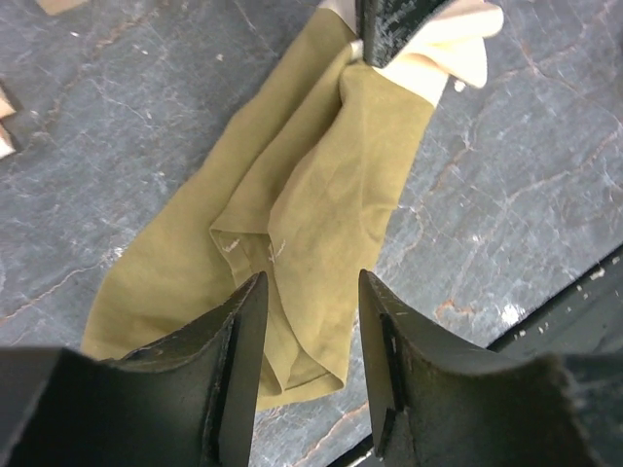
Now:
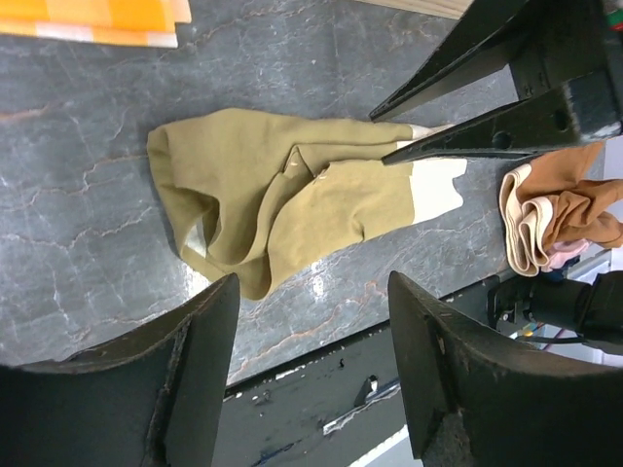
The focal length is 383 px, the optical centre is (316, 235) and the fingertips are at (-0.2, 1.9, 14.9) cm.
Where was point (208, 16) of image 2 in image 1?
[44, 85]
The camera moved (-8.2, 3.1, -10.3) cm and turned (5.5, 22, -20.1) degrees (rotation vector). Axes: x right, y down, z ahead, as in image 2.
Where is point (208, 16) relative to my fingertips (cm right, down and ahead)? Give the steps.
In image 1: (44, 85)
Lens distortion: small
With the camera's turn undone = (44, 85) rotated by (-5.5, -22, 20.1) degrees = (-139, -72)
Disparity in x = -139 − 208 = -347 px
Pixels from centre = -139 − 316 = -455 px
Depth = (focal length × move right − pixels from centre × move ahead) / disparity = (383 × (-8.2) − (-455) × (-10.3)) / (-347) = (-3140.6 − 4686.5) / (-347) = -7827.1 / (-347) = 22.6 cm
Right of the camera ≈ -6.5 cm
Down from the camera ≈ -13.1 cm
From the fingertips = (right, down, depth) − fingertips = (-6.5, -13.1, 22.6) − (-0.2, 1.9, 14.9) = (-6.3, -15.0, 7.7) cm
Between the fingers? no
